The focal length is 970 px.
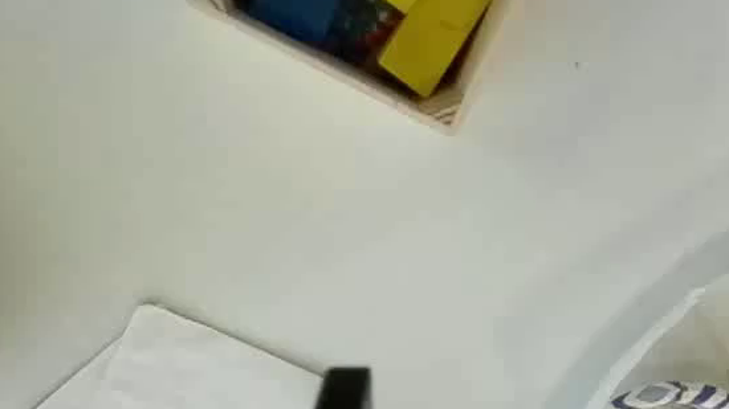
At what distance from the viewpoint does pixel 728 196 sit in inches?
20.86

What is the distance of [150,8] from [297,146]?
9.5 cm

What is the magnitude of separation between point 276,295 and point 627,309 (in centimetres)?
19.8

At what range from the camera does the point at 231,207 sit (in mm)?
515

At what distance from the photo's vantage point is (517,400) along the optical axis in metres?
0.552

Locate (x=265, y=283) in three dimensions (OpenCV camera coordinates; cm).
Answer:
(-5.2, 4.3, 52.6)

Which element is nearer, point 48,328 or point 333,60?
point 333,60

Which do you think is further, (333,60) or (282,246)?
(282,246)

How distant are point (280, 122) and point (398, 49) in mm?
70

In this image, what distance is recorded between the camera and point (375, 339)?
53.7 centimetres

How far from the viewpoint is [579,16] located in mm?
501

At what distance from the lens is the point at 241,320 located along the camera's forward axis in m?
0.531

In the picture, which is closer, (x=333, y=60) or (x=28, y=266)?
(x=333, y=60)

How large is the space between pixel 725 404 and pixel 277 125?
1.003 feet

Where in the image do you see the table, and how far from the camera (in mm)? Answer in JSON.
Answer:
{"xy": [84, 187], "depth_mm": 511}

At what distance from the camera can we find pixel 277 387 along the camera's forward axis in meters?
0.537

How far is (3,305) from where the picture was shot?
0.525 metres

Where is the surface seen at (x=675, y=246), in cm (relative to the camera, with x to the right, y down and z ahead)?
(17.5, 2.4, 53.4)
